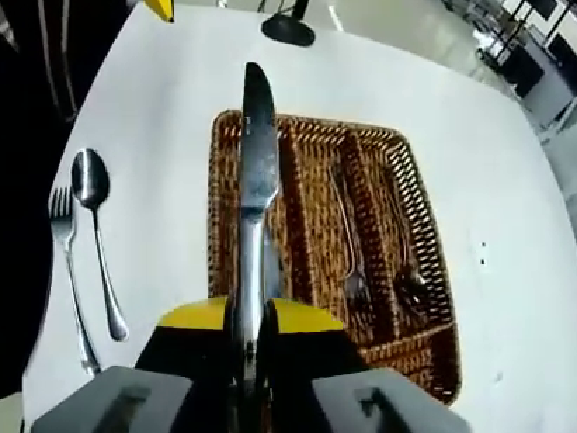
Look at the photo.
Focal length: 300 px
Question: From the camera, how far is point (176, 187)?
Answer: 301 mm

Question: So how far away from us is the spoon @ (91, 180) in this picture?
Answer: 255 mm

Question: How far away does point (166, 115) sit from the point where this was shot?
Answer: 333 mm

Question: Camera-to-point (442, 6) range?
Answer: 3869 mm

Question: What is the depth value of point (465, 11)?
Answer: 3834 mm

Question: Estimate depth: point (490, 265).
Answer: 401 mm

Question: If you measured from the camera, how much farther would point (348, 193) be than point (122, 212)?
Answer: 87 mm

